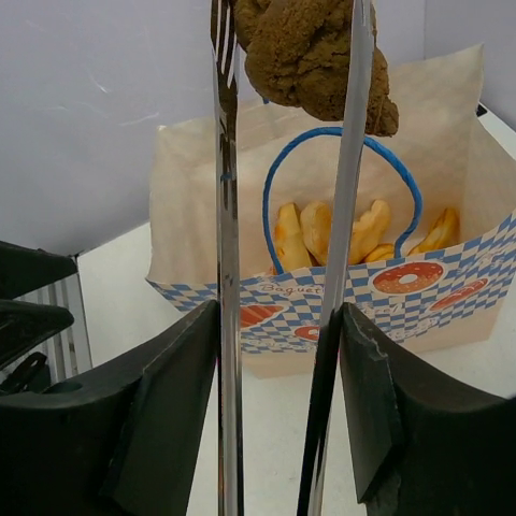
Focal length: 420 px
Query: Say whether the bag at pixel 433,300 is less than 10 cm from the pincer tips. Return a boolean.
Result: False
